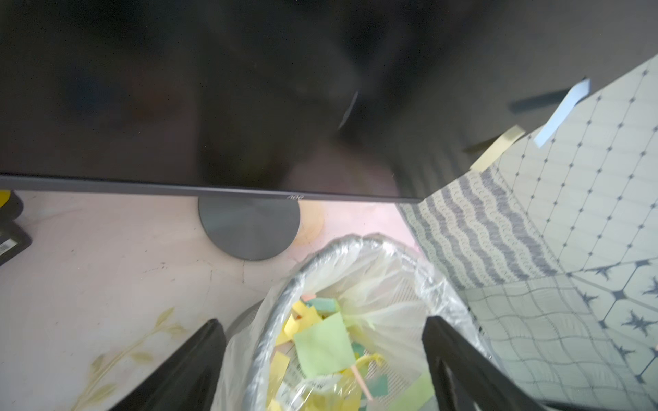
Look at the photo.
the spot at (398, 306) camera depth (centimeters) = 26.1
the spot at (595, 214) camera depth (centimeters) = 46.7
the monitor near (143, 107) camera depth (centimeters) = 14.4
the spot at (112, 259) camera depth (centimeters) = 32.3
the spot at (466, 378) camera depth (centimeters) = 6.9
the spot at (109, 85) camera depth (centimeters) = 12.8
